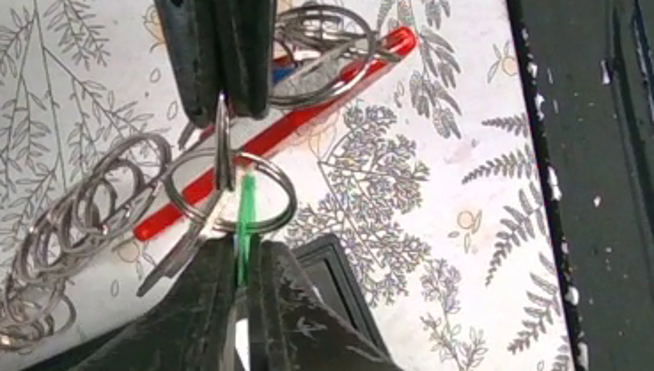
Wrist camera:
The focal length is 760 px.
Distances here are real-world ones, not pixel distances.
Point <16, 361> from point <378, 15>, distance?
201 millimetres.
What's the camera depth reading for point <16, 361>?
266 millimetres.
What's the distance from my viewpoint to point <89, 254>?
278 millimetres.
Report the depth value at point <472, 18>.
343 millimetres.
